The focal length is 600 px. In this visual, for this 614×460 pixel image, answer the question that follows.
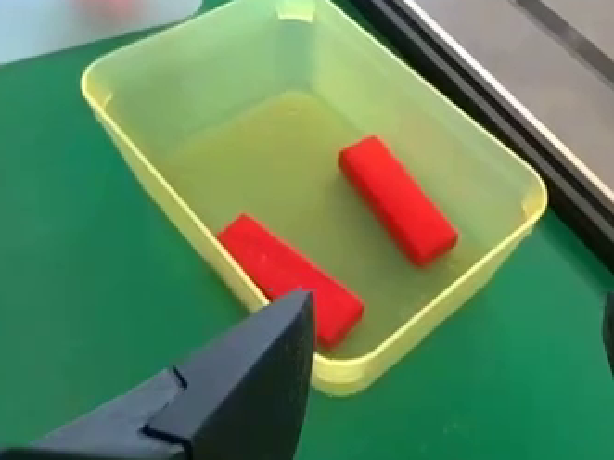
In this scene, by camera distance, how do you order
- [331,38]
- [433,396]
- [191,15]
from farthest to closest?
[191,15] > [331,38] > [433,396]

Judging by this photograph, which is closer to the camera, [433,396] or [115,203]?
[433,396]

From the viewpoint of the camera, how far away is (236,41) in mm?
322

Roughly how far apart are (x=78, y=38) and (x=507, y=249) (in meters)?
0.28

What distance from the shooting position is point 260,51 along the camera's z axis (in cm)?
33.4

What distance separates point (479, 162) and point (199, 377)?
22.3 centimetres

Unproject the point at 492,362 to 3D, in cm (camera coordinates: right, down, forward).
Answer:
(8.7, 6.2, 27.3)

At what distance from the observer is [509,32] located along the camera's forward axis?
1.67 meters

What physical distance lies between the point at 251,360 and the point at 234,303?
21.6 cm

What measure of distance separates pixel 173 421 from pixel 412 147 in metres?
0.26

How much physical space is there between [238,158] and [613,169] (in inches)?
52.15

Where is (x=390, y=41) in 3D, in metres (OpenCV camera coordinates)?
(0.055, -0.123, 0.390)

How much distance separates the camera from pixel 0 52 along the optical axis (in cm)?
37.2

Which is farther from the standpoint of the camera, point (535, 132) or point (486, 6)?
point (486, 6)

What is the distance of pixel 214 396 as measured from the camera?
0.234ft

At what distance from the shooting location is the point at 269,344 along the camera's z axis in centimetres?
8.5

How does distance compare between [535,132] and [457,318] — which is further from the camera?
[535,132]

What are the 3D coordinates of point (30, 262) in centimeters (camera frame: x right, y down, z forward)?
(-12.6, 1.5, 31.0)

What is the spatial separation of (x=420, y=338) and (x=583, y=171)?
0.482 feet

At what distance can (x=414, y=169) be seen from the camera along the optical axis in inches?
12.50

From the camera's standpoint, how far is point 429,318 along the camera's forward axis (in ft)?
0.76

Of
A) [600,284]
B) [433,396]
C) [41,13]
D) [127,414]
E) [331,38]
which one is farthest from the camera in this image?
[41,13]

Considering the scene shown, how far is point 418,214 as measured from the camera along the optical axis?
295 millimetres
